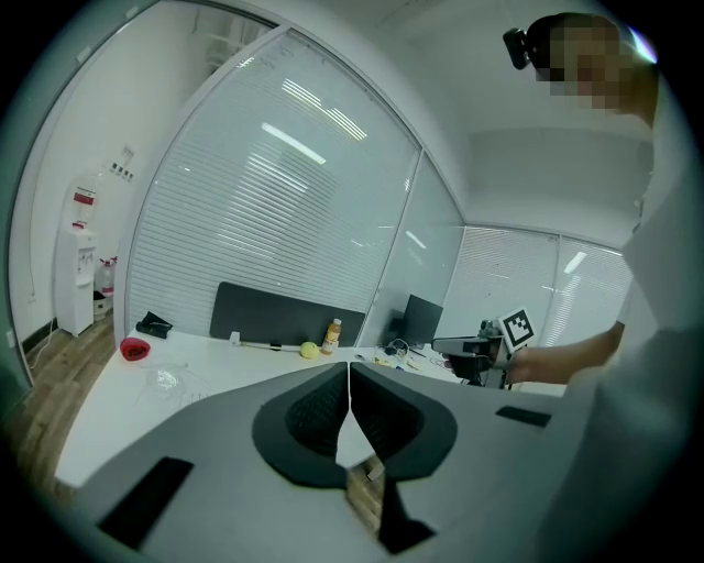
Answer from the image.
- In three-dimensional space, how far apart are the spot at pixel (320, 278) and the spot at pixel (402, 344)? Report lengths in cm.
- 71.5 cm
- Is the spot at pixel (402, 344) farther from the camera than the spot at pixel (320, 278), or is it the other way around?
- the spot at pixel (402, 344)
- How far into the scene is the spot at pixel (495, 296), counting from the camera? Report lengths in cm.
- 129.7 cm
